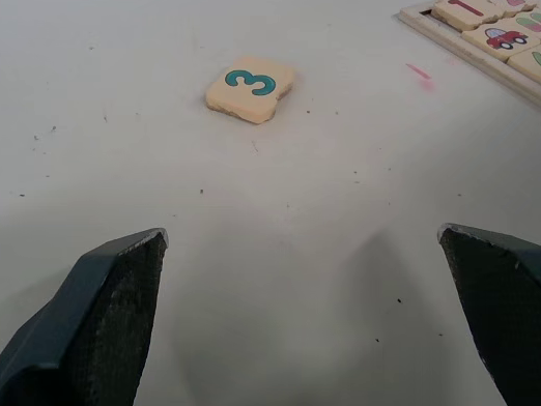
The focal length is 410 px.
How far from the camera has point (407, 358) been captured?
0.102 m

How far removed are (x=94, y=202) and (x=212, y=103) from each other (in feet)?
0.194

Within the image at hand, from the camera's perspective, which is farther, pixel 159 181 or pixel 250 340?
pixel 159 181

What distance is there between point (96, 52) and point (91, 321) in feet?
0.477

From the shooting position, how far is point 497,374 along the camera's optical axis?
0.079m

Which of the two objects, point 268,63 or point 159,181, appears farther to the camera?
point 268,63

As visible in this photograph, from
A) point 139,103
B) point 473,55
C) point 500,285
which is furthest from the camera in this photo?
point 473,55

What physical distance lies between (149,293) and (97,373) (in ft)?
0.085

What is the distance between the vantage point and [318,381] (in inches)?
3.82

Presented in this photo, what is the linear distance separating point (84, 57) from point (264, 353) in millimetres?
141

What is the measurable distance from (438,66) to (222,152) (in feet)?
0.394

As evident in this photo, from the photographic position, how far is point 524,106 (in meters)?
0.181

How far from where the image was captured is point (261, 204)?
0.423ft

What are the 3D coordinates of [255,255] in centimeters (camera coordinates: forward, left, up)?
(11.6, 0.4, -1.5)

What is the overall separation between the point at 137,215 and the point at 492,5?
9.12 inches

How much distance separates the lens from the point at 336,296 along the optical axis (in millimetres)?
111

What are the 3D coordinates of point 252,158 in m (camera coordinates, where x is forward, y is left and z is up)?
(0.142, 0.006, 0.015)

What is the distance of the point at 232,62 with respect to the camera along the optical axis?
0.177 metres

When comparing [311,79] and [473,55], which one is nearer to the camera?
[311,79]

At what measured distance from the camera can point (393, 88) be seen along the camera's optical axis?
0.178m

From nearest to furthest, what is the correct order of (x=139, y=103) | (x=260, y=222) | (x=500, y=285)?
(x=500, y=285) → (x=260, y=222) → (x=139, y=103)

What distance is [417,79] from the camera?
0.185 metres

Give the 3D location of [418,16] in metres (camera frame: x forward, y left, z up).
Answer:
(0.221, -0.081, 0.102)
